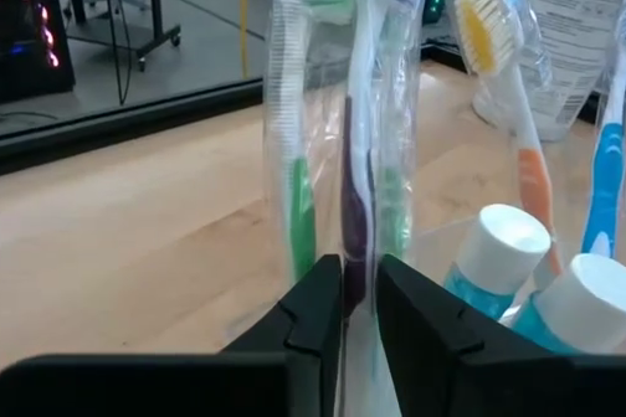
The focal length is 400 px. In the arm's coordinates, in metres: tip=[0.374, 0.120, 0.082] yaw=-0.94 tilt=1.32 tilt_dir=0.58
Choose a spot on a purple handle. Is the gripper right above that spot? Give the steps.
Purple handle: at (354, 206)
Spot straight below the gripper: (354, 267)
Offset right in the picture ≈ -0.005 m
Offset up in the picture ≈ 0.000 m
Picture right, in the arm's axes = (cos(yaw), sin(yaw)) = (cos(-0.94), sin(-0.94)) = (0.590, -0.808)
Picture up, in the arm's axes = (-sin(yaw), cos(yaw)) = (0.808, 0.590)
Move = offset right * picture right + offset up * picture up = -0.005 * (0.590, -0.808) + 0.000 * (0.808, 0.590) = (-0.003, 0.004) m
Goal = tip + move = (0.374, 0.120) + (-0.003, 0.004) = (0.371, 0.124) m
Distance to move = sqrt((-0.003)^2 + 0.004^2) = 0.005 m
Lined up (within 0.02 m)? 0.005 < 0.02, so yes
